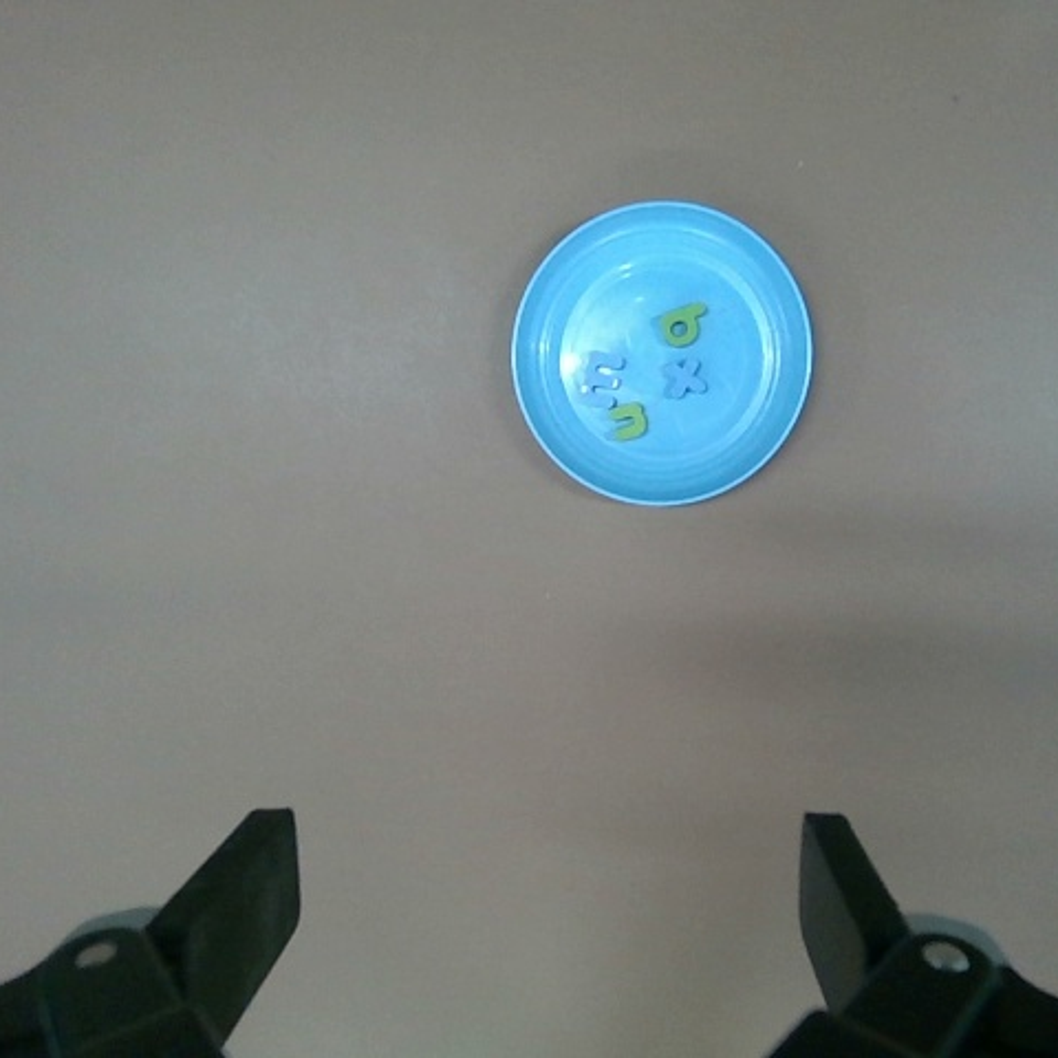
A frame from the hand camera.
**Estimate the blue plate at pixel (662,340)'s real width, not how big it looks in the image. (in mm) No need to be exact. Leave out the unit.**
199

